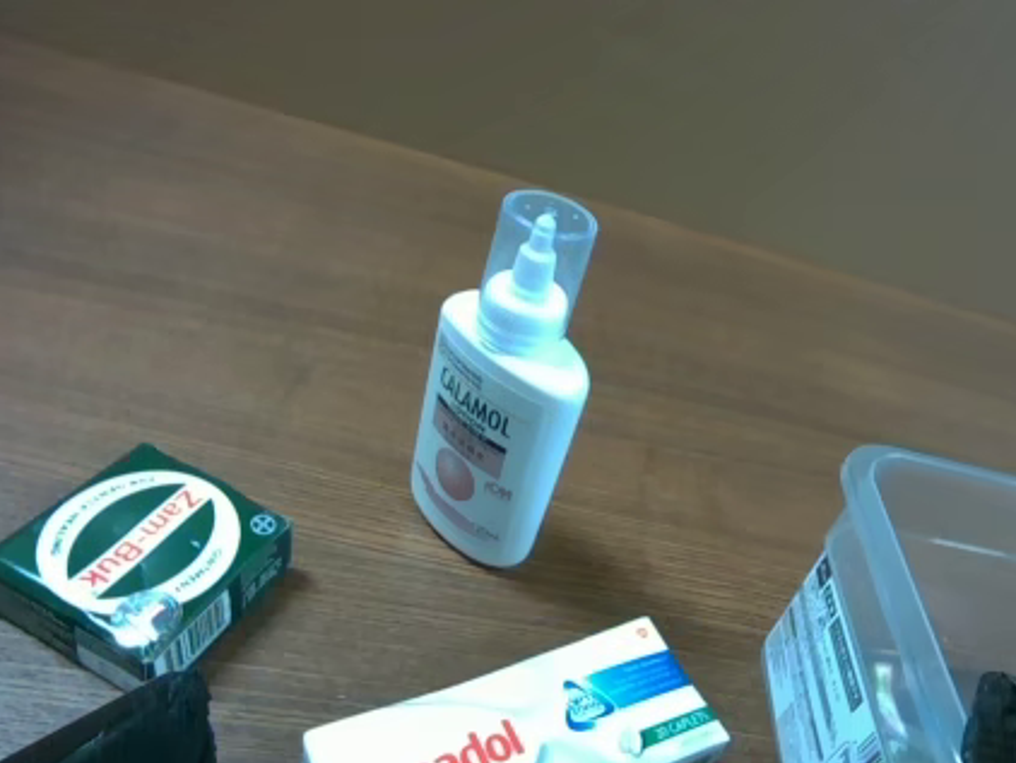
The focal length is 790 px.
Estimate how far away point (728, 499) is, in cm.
38.0
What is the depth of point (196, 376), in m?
0.338
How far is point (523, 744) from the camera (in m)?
0.222
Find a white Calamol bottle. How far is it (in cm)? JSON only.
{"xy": [509, 383], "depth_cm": 24.9}
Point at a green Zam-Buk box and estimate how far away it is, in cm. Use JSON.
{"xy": [128, 576], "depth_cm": 23.0}
